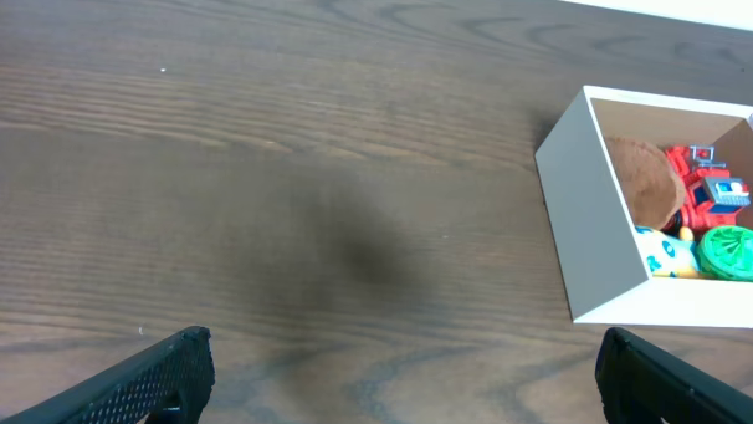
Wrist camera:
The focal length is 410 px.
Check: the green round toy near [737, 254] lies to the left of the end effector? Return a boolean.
false

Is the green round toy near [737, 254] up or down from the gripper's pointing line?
down

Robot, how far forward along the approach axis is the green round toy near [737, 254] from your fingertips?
8.2 inches

